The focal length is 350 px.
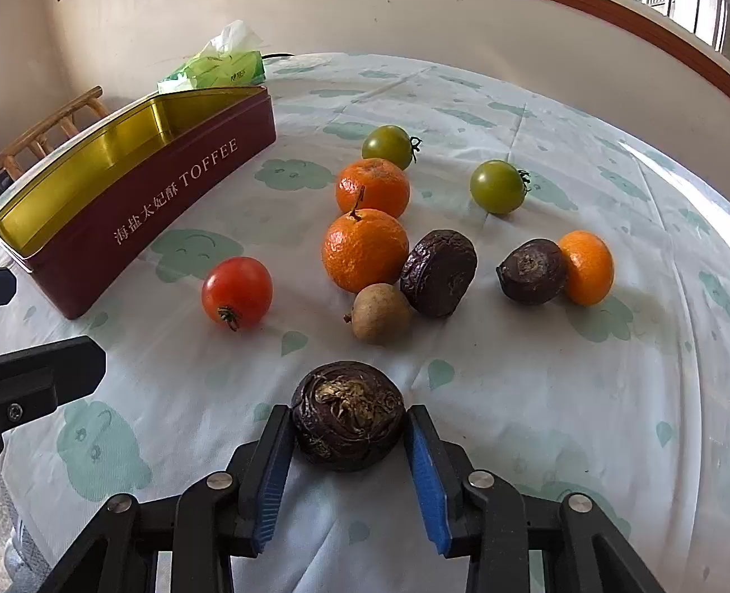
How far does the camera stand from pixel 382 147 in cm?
21.9

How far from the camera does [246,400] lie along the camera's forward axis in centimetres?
12.9

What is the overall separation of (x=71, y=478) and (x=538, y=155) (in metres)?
0.417

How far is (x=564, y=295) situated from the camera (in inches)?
6.66

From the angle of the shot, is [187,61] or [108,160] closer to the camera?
[108,160]

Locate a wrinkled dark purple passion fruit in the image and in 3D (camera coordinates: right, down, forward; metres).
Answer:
(347, 414), at (-0.005, 0.036, 0.102)

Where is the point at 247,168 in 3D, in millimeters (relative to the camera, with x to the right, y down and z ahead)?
(-91, -103, 248)

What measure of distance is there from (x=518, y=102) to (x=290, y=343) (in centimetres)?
47.1

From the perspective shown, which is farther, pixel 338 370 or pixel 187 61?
pixel 187 61

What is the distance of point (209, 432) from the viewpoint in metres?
0.119

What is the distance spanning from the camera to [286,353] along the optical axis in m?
0.143

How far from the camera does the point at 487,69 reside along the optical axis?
733 mm

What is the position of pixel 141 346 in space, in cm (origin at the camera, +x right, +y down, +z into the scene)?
(-11.0, 2.2, 14.3)

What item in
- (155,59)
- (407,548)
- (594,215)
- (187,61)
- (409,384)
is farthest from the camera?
(155,59)

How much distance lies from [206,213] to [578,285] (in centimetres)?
22.6

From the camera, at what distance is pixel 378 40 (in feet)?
2.614

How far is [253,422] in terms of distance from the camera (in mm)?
123

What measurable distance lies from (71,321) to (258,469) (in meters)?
0.169
